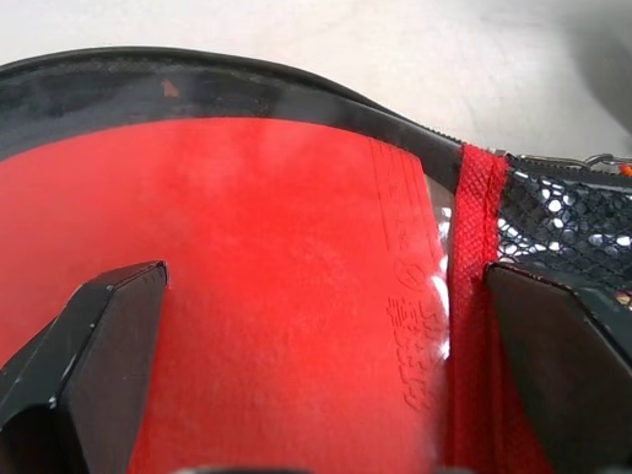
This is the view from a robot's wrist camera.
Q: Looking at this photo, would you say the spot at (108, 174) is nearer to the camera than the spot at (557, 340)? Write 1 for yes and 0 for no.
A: 0
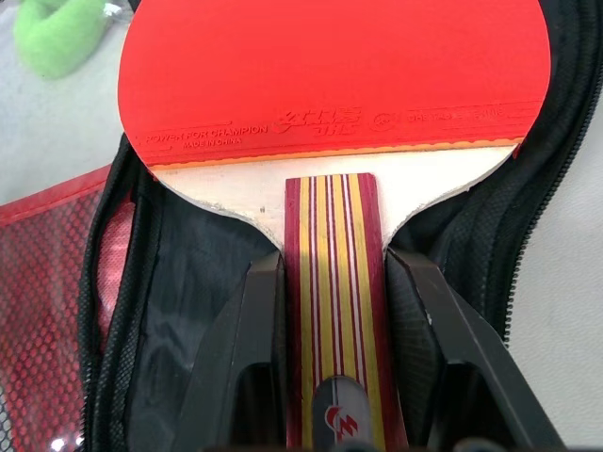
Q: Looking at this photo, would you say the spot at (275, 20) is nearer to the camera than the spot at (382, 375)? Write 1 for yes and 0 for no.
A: 0
